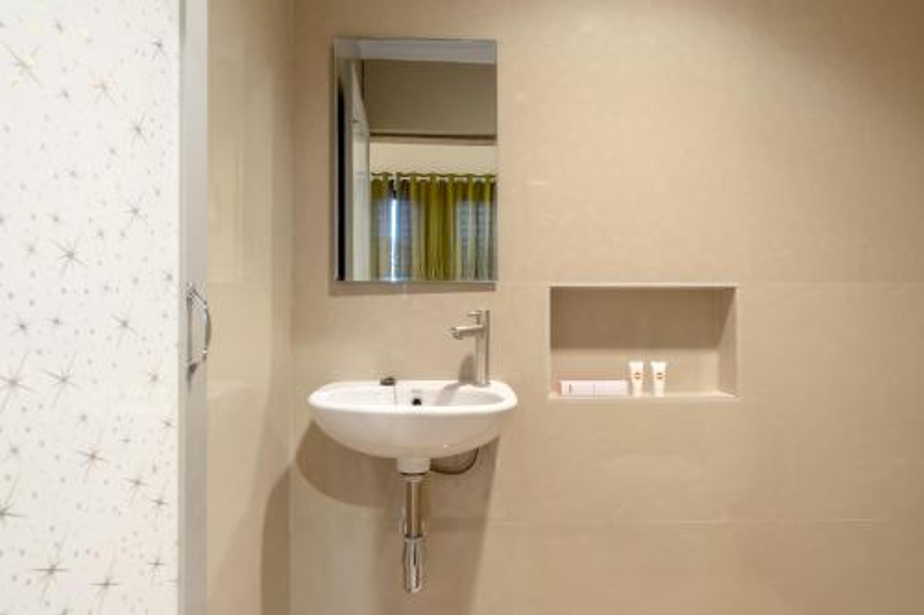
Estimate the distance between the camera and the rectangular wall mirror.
1.74 metres
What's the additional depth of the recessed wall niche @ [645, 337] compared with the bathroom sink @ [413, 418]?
0.43 metres
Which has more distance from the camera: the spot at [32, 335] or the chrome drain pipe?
the chrome drain pipe
